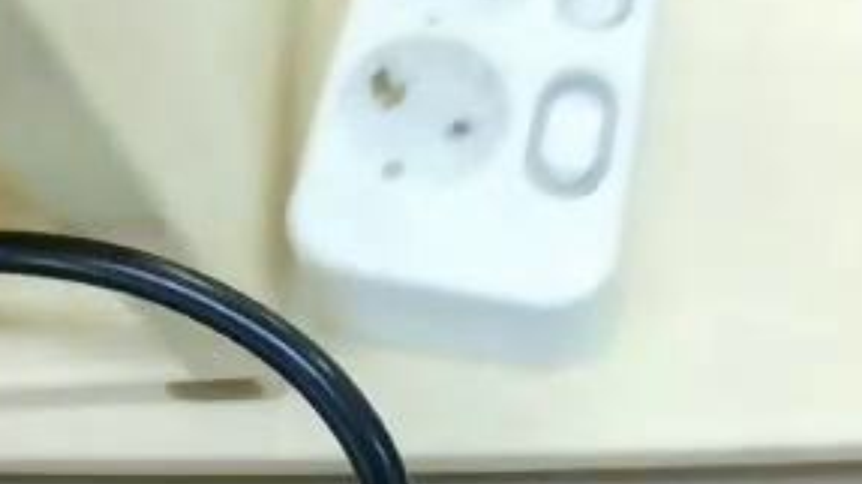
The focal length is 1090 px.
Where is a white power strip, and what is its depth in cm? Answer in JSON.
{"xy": [461, 196], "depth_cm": 22.1}
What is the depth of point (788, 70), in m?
0.264
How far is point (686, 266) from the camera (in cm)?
25.1
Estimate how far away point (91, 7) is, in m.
0.135
